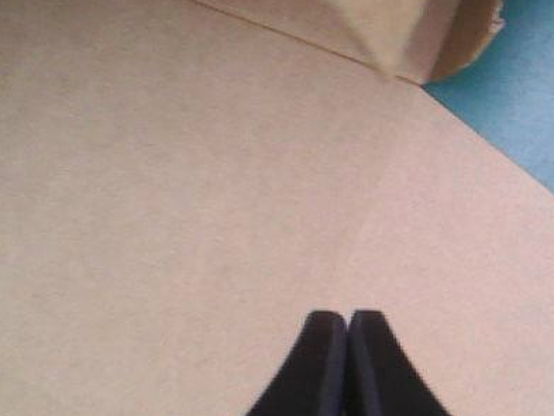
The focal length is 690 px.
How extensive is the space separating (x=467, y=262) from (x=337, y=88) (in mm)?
88

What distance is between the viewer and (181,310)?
0.296 meters

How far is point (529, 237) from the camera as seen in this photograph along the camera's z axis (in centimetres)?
26.1

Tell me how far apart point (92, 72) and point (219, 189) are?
0.257ft

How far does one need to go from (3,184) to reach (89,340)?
80 mm

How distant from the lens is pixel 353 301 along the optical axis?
0.910ft

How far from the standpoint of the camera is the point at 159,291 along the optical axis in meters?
0.299

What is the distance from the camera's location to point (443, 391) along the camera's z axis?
267mm

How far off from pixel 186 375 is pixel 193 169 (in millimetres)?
85

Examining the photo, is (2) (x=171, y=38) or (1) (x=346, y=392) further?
(2) (x=171, y=38)

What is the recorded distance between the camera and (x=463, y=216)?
26.9 cm

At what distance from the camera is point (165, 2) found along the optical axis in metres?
0.304

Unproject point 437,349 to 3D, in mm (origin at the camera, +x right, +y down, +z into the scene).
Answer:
(62, 55, 268)

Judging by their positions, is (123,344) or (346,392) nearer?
(346,392)

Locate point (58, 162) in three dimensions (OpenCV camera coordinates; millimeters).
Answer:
(-95, -20, 315)

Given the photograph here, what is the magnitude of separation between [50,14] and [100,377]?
160 millimetres

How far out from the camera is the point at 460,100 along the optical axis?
0.888 ft

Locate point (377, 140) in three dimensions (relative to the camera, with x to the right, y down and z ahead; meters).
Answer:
(0.040, -0.027, 0.279)

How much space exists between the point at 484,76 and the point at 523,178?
1.69 inches

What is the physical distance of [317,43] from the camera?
285 mm
